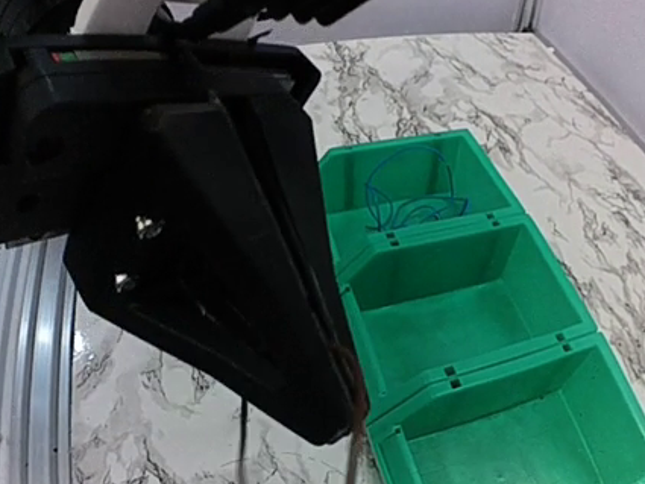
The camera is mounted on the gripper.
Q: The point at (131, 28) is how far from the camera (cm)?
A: 11.1 cm
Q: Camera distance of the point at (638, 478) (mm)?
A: 293 mm
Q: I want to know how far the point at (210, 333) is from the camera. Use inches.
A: 5.0 in
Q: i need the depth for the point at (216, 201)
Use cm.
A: 10.3 cm
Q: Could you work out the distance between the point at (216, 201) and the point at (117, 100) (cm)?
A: 2.8 cm
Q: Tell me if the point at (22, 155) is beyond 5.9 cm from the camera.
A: yes
